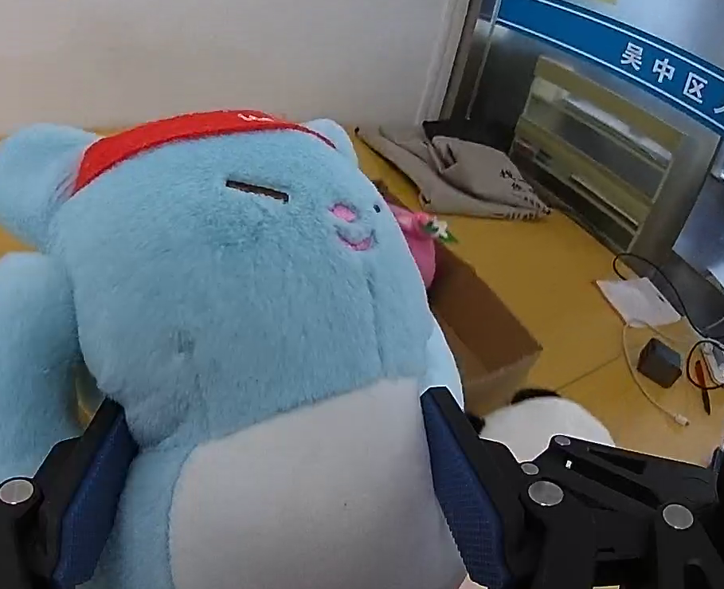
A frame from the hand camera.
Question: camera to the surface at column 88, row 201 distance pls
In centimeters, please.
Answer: 9.9 cm

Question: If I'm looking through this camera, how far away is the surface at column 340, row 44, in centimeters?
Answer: 99.1 cm

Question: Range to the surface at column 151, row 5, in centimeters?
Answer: 73.2 cm

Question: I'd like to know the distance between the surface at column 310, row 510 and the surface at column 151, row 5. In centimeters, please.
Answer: 93.7 cm

